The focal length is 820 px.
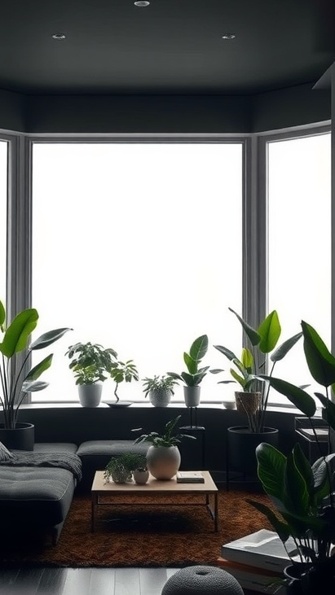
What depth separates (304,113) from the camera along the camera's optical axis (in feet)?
22.2

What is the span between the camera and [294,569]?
357 cm

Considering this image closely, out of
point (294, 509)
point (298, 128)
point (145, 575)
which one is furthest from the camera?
point (298, 128)

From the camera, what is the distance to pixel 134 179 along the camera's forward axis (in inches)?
288

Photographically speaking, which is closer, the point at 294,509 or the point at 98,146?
the point at 294,509

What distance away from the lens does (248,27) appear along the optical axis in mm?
5299

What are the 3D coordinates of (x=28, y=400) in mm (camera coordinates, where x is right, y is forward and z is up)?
(-1211, 7161, -903)

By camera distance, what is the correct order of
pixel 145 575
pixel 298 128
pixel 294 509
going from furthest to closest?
pixel 298 128
pixel 145 575
pixel 294 509

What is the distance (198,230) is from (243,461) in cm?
211

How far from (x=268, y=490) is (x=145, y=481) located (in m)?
1.96

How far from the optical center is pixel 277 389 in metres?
3.55

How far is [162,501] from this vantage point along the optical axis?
571 cm

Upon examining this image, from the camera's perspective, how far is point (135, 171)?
24.0 ft

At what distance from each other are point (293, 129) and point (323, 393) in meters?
2.23

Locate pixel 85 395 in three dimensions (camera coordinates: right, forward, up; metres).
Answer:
(-0.69, 6.93, -0.83)

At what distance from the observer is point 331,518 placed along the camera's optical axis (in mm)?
3415

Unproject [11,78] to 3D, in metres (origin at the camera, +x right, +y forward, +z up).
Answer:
(-1.26, 6.58, 1.78)

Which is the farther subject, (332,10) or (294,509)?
(332,10)

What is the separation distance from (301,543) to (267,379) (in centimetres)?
101

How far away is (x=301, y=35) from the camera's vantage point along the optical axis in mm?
5421

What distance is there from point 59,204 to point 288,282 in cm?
212

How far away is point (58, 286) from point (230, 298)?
1.52m

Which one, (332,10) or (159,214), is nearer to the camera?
(332,10)
